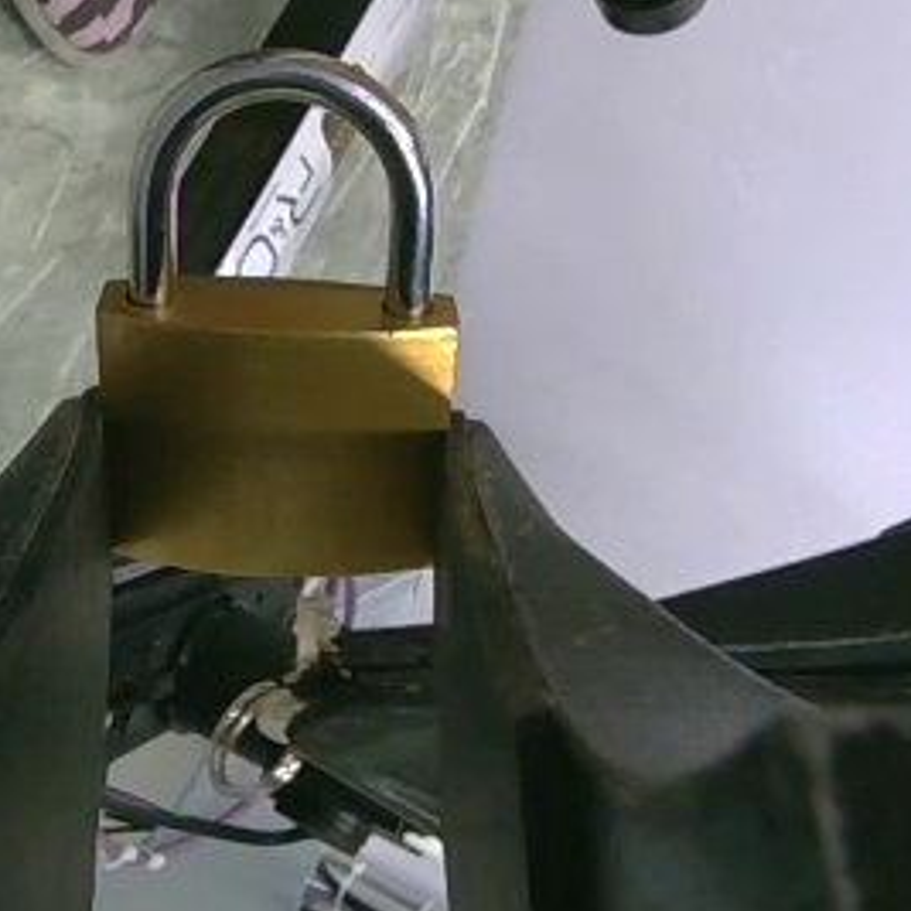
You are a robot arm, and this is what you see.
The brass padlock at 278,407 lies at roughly 5 in from the camera.
